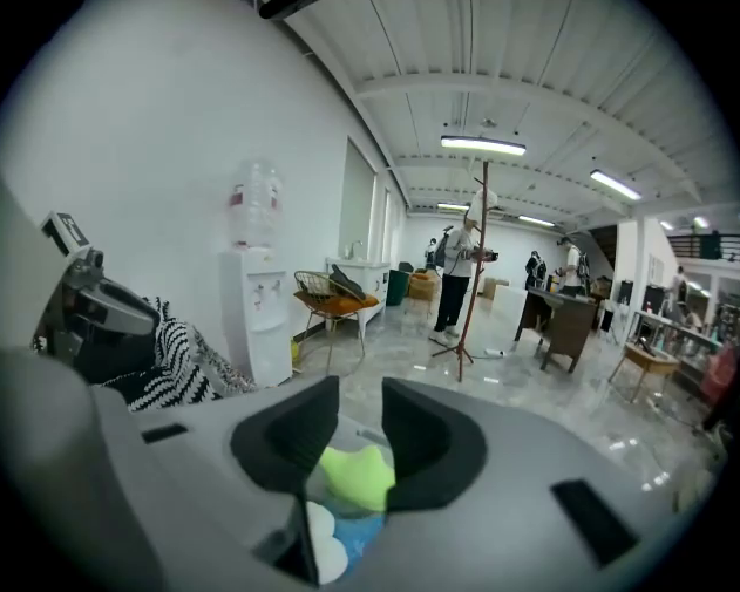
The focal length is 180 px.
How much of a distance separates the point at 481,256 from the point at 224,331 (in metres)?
1.884

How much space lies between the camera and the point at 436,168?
3.179 metres

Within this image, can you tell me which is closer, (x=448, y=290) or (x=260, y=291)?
(x=260, y=291)

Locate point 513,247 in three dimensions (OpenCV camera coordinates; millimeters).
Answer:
(4297, -1429, 4454)

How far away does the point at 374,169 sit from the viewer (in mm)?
2741

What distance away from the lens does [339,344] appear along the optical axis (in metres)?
1.679

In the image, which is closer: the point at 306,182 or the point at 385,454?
the point at 385,454

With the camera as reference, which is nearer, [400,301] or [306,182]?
[306,182]

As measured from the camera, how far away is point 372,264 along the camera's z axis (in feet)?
5.862

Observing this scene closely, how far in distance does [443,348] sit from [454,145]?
2.719 metres

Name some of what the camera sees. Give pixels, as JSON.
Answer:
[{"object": "green pillow", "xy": [357, 476]}]

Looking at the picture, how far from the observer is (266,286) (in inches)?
34.92

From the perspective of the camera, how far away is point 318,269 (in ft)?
5.753

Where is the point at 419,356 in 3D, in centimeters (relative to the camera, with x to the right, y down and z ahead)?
(45.6, 56.3, 156.9)

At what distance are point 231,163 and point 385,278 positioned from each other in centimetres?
207.3

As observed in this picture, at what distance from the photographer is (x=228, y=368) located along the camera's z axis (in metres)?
0.371

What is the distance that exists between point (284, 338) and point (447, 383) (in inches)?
47.34

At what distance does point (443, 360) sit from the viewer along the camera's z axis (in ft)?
4.996
